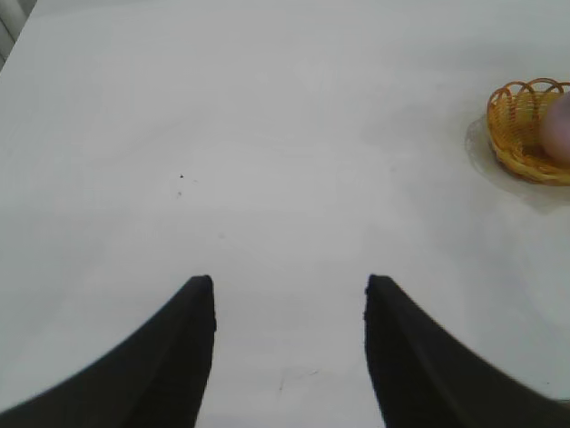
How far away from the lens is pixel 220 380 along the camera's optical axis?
31.4 cm

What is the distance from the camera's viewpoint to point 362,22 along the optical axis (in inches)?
21.84

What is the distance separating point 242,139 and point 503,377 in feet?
1.25

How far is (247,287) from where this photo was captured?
352 millimetres

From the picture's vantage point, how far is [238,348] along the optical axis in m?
0.33

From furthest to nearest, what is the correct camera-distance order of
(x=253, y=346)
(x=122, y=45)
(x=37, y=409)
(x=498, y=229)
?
(x=122, y=45), (x=498, y=229), (x=253, y=346), (x=37, y=409)

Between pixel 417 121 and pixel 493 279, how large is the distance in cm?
17.6

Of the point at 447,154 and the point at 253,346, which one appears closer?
the point at 253,346

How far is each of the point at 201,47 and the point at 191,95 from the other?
0.254 feet

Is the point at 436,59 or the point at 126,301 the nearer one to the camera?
the point at 126,301

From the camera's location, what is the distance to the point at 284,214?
39.1 cm

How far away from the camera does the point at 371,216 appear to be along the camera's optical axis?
395mm

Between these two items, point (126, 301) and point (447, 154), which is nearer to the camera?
point (126, 301)

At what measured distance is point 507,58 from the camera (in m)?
0.53

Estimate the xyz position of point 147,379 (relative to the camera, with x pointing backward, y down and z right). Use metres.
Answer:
(-0.074, 0.026, -0.021)

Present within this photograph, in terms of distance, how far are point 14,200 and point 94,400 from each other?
0.37m

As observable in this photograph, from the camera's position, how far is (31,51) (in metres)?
0.49

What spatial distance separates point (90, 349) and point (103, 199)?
0.12m

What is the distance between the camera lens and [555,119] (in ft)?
1.32

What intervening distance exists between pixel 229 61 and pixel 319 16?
136 mm

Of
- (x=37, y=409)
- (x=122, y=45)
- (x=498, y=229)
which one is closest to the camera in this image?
(x=37, y=409)

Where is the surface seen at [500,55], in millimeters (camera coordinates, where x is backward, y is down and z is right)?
(-532, -180, 246)

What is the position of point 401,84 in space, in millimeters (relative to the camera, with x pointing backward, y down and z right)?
(-495, -138, 124)
